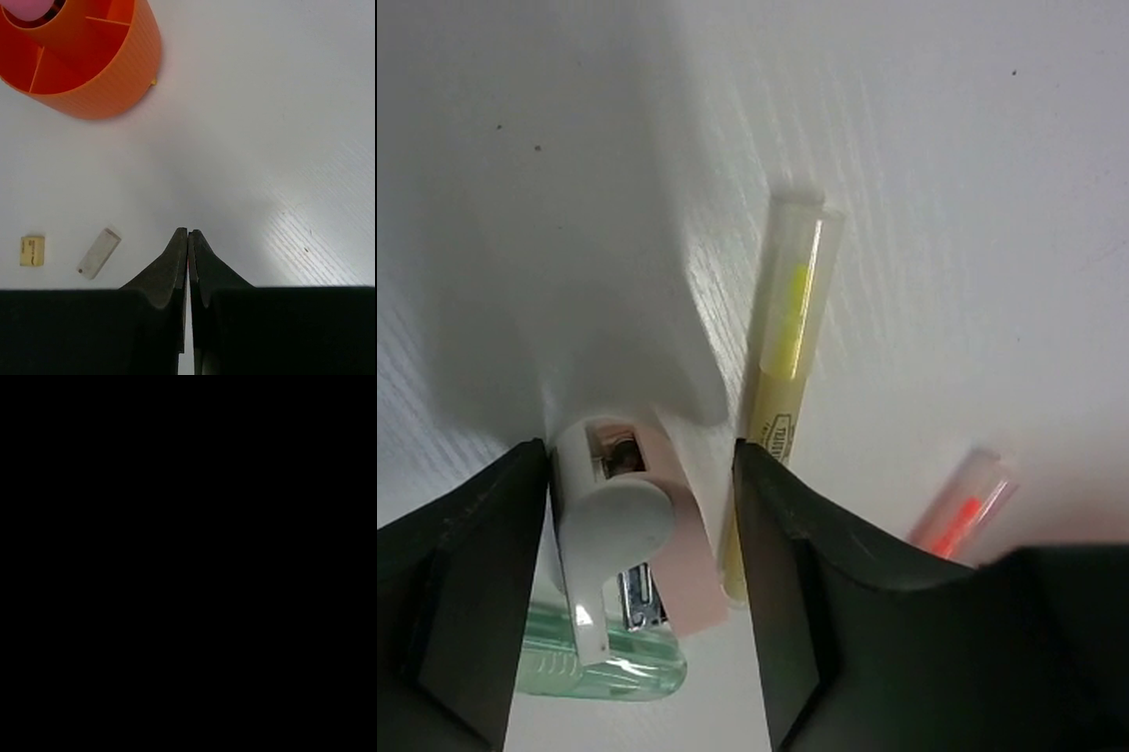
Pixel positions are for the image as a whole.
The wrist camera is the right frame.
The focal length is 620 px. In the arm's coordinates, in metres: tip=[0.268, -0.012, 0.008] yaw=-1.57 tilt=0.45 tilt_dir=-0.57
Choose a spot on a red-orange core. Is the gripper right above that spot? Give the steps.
Red-orange core: at (958, 525)
Going straight down, the gripper lands at: (637, 452)
Offset right in the picture ≈ 0.104 m
Offset up in the picture ≈ -0.048 m
Picture right, in the arm's axes = (cos(yaw), sin(yaw)) = (cos(-1.57), sin(-1.57)) = (0.001, -1.000)
Picture up, in the arm's axes = (-sin(yaw), cos(yaw)) = (1.000, 0.001)
Move = offset right × picture right + offset up × picture up = 0.104 × (0.001, -1.000) + (-0.048) × (1.000, 0.001) = (-0.048, -0.104) m
Goal = tip + move = (0.268, -0.012) + (-0.048, -0.104) = (0.220, -0.116) m
Distance to move = √((-0.048)² + (-0.104)²) = 0.115 m
Lined up (within 0.02 m)? 0.115 ≥ 0.02, so no
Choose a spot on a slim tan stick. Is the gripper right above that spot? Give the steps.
Slim tan stick: at (784, 377)
Going straight down, the gripper lands at: (637, 452)
Offset right in the picture ≈ 0.038 m
Offset up in the picture ≈ 0.016 m
Picture right, in the arm's axes = (cos(yaw), sin(yaw)) = (cos(-1.57), sin(-1.57)) = (0.001, -1.000)
Picture up, in the arm's axes = (-sin(yaw), cos(yaw)) = (1.000, 0.001)
Move = offset right × picture right + offset up × picture up = 0.038 × (0.001, -1.000) + 0.016 × (1.000, 0.001) = (0.016, -0.038) m
Goal = tip + move = (0.268, -0.012) + (0.016, -0.038) = (0.284, -0.050) m
Distance to move = √(0.016² + (-0.038)²) = 0.041 m
Lined up (within 0.02 m)? 0.041 ≥ 0.02, so no
